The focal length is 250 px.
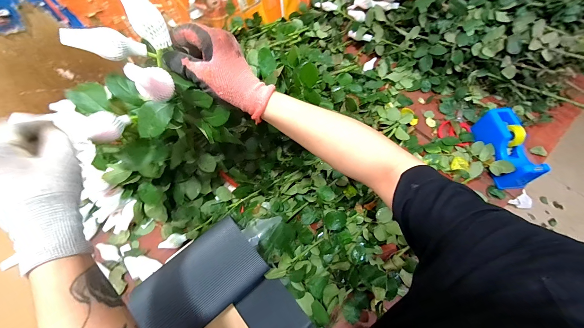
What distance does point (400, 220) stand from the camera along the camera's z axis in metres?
0.307

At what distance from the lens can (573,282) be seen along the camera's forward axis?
0.175 metres

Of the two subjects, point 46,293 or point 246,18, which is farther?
point 246,18

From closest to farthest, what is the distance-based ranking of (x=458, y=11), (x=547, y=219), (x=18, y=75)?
1. (x=18, y=75)
2. (x=458, y=11)
3. (x=547, y=219)

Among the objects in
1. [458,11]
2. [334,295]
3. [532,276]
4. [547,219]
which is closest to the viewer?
[532,276]

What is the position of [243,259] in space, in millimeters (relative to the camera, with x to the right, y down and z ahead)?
(-85, 169, 441)

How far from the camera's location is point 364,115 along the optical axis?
2.442 ft

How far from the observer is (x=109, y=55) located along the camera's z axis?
301mm

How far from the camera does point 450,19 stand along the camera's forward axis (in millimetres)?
847

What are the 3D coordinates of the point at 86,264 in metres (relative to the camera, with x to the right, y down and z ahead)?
(-0.190, 0.093, 0.231)

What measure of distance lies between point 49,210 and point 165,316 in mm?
258

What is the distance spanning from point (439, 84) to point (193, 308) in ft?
3.079

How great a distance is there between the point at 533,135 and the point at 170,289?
1063 mm

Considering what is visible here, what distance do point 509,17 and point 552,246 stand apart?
3.040ft

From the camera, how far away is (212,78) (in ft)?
0.979

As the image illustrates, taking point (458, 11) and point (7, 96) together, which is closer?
point (7, 96)

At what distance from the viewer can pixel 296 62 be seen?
1.783ft

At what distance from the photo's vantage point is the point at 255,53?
18.54 inches

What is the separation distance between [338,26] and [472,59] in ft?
1.615

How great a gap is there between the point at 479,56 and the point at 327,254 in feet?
2.686

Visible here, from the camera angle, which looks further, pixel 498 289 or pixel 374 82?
pixel 374 82

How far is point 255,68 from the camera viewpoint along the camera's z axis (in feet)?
1.554

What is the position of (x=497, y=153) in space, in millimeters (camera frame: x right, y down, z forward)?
(556, -29, 677)
